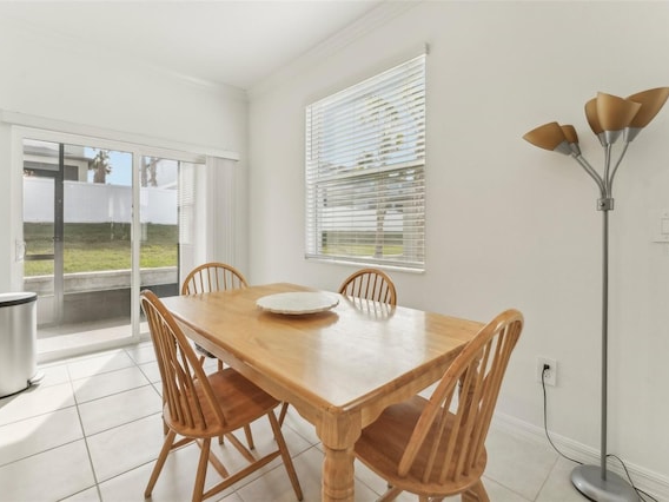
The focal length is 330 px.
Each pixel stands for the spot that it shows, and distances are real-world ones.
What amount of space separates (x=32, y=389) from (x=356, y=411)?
107 inches

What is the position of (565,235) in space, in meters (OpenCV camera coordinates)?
(1.16, -0.08, 1.70)

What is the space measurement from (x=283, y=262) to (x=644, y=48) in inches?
114

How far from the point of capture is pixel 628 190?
1.52 metres

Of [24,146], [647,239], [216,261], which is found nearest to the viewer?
[647,239]

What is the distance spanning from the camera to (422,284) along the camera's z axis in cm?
227

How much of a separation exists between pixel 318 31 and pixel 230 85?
1395 millimetres

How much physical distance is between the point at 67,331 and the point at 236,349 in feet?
9.40

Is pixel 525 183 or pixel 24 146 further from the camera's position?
pixel 24 146

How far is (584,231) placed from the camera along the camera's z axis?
1645 mm

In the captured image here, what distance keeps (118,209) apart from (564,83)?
3575 mm

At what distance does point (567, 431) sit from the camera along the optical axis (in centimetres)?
172

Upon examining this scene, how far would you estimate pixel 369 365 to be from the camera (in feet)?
3.25

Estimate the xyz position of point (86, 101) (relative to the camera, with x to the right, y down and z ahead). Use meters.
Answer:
(-2.15, -1.29, 2.83)

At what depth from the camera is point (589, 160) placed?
5.32ft

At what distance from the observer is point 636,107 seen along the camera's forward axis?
128 cm

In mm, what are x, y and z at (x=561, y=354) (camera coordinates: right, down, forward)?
(1163, 530, 1737)

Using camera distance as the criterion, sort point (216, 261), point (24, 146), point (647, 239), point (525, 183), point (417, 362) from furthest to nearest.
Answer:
1. point (216, 261)
2. point (24, 146)
3. point (525, 183)
4. point (647, 239)
5. point (417, 362)

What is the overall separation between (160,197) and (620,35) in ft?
12.0

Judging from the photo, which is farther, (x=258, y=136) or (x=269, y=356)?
(x=258, y=136)

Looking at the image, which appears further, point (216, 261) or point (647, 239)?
point (216, 261)

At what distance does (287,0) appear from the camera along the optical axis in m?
2.32

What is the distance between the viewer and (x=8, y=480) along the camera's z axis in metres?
1.48
